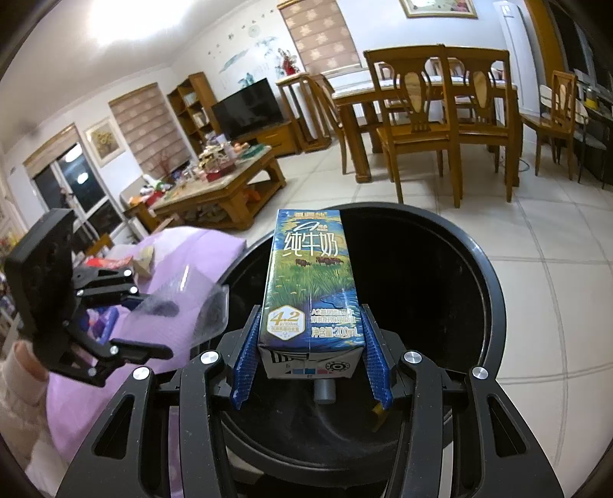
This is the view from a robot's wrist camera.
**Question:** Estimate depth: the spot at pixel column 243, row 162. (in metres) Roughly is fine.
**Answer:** 2.00 metres

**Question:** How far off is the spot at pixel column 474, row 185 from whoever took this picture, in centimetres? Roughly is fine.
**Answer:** 145 centimetres

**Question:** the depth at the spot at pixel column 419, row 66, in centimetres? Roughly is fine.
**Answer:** 83 centimetres

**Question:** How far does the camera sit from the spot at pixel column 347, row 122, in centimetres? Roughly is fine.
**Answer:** 164 centimetres

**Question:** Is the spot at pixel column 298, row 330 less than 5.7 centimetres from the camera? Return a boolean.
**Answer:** false

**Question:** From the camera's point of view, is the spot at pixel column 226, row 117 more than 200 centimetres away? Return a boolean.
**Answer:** true

